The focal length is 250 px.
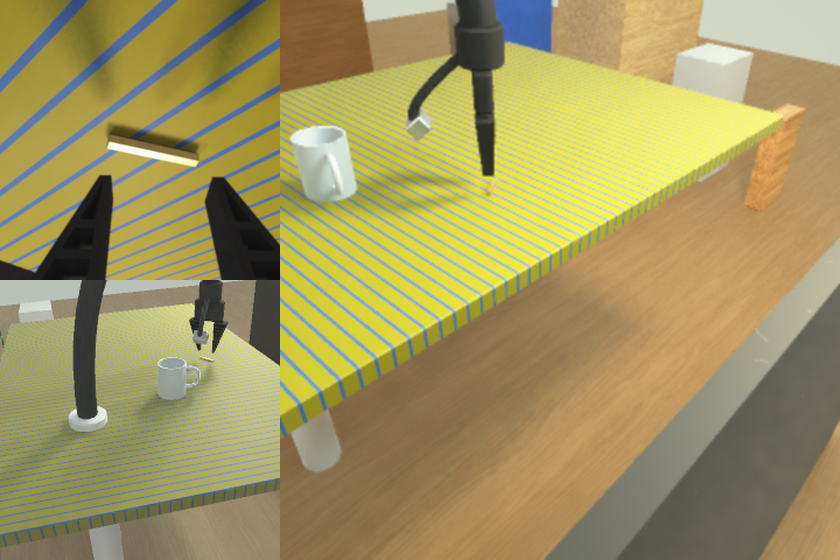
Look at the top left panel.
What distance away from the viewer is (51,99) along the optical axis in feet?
0.367

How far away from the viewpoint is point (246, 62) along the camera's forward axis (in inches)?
4.02

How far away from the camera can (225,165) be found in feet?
0.468

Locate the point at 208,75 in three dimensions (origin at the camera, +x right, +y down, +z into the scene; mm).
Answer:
(30, -28, 106)

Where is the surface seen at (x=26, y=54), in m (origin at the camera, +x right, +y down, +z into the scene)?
(-0.045, -0.034, 0.098)

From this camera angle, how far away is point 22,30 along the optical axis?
92 millimetres

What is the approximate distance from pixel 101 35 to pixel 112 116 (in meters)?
0.037

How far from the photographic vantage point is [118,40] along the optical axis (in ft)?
0.313

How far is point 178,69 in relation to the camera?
0.104 meters

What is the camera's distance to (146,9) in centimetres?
8.8

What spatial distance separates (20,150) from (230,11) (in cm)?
11.8

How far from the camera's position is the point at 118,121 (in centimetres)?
12.1

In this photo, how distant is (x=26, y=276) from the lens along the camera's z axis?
541mm

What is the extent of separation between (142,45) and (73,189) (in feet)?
0.326

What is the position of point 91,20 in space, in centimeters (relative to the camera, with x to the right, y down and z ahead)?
(-1.8, -4.4, 9.0)

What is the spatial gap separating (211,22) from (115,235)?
0.535 ft

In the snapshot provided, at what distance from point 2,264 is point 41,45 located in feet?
1.878
